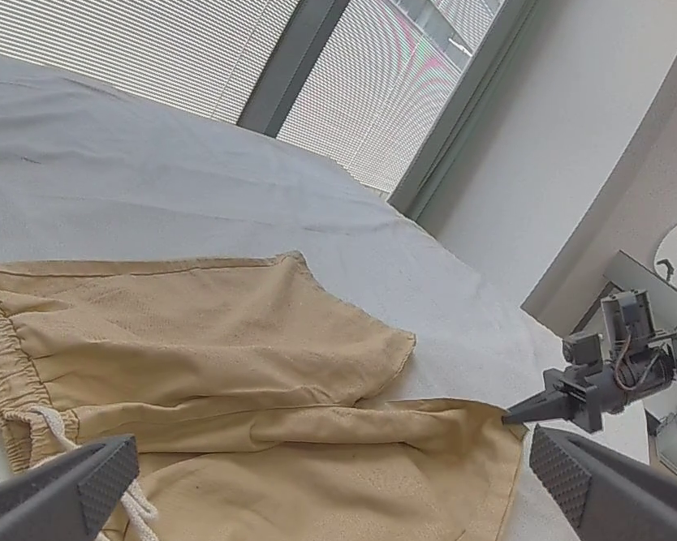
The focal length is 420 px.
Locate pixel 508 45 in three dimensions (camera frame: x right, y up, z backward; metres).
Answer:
(0.903, 1.164, -1.926)

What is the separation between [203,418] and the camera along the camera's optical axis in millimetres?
271

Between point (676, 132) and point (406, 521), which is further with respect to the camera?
point (676, 132)

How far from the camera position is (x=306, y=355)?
14.47 inches

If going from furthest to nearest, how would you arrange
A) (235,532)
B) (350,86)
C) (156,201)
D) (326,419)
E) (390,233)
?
(350,86)
(390,233)
(156,201)
(326,419)
(235,532)

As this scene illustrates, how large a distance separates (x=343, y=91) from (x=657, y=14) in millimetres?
1659

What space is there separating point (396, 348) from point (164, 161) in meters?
0.523

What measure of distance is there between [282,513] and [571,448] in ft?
0.806

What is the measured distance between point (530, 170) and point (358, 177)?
0.891 m

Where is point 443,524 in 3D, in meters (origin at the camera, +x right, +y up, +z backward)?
(0.085, -0.206, -0.310)

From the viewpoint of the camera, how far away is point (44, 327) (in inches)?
8.98

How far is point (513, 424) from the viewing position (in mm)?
434

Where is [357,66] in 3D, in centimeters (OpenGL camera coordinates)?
(8.2, 83.8, -161.2)

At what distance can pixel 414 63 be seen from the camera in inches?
71.08

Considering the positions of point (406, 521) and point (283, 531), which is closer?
point (283, 531)

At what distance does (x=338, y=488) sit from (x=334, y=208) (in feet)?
2.689

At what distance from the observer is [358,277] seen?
73.1 cm

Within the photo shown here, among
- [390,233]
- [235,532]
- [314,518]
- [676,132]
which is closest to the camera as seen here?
[235,532]

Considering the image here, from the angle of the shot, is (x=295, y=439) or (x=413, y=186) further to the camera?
(x=413, y=186)

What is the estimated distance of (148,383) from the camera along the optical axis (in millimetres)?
252

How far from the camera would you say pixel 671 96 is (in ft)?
6.161

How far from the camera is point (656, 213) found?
2.145m

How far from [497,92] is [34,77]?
2.091m
